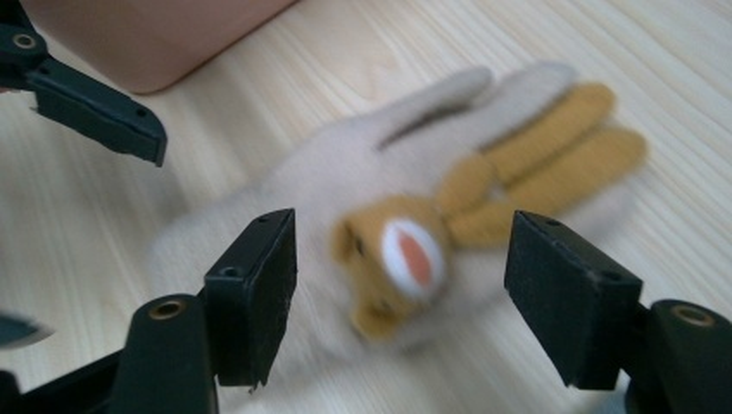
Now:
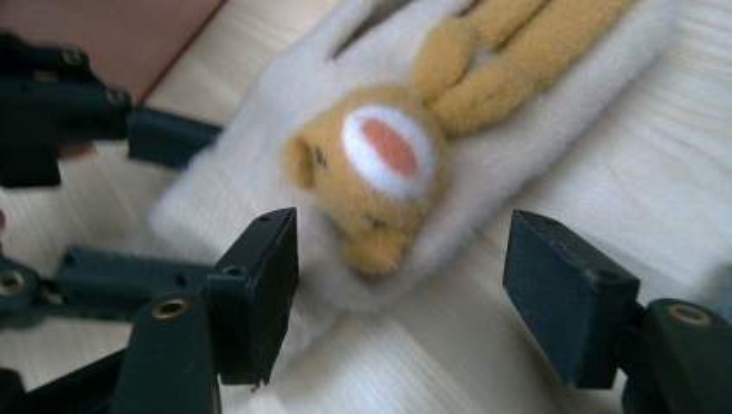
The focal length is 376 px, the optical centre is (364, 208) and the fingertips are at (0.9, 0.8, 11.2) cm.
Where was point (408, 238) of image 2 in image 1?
[406, 322]
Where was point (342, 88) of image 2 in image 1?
[383, 182]
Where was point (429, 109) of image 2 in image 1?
[446, 225]
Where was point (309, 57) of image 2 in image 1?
[362, 142]
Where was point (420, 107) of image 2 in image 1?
[440, 223]
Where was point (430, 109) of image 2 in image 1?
[447, 226]
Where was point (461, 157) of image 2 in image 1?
[460, 266]
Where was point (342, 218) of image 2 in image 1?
[361, 294]
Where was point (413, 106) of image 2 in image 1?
[435, 220]
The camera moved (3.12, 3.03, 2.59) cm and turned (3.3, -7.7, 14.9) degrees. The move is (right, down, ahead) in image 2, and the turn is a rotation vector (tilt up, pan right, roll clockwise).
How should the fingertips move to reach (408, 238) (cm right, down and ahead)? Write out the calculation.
Match in image 1: (406, 322)
Lens distortion: small
Corrected for the turn = (406, 322) rotated by (-3.3, 7.7, -14.9) degrees = (492, 327)
Shift in y = 327 - 238 = 89 px
Pixels from centre = 327 - 208 = 119 px
Depth = (focal length * move down - pixels from centre * move ahead) / shift = (376 * 3.03 - 119 * 2.59) / 89 = (1139.28 - 308.21) / 89 = 831.07 / 89 = 9.3 cm
Right of the camera = (x - centre x) * depth / focal length = (408 - 364) * 9.3 / 376 = 1.1 cm
Down from the camera = (y - centre y) * depth / focal length = (238 - 208) * 9.3 / 376 = 0.7 cm
From the fingertips = (right, down, depth) - fingertips = (1.1, 0.7, 9.3) - (0.9, 0.8, 11.2) = (0.2, -0.1, -1.9) cm
Is that point where the fingertips would close? yes
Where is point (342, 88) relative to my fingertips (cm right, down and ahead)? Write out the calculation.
Match in image 1: (383, 182)
Lens distortion: small
Corrected for the turn = (383, 182) rotated by (-3.3, 7.7, -14.9) degrees = (429, 193)
Shift in y = 193 - 88 = 105 px
Pixels from centre = 193 - 208 = -15 px
Depth = (focal length * move down - pixels from centre * move ahead) / shift = (376 * 3.03 - (-15) * 2.59) / 105 = (1139.28 - (-38.85)) / 105 = 1178.13 / 105 = 11.2 cm
Right of the camera = (x - centre x) * depth / focal length = (342 - 364) * 11.2 / 376 = -0.7 cm
Down from the camera = (y - centre y) * depth / focal length = (88 - 208) * 11.2 / 376 = -3.6 cm
From the fingertips = (right, down, depth) - fingertips = (-0.7, -3.6, 11.2) - (0.9, 0.8, 11.2) = (-1.6, -4.4, 0.0) cm
Is that point where the fingertips would close? no
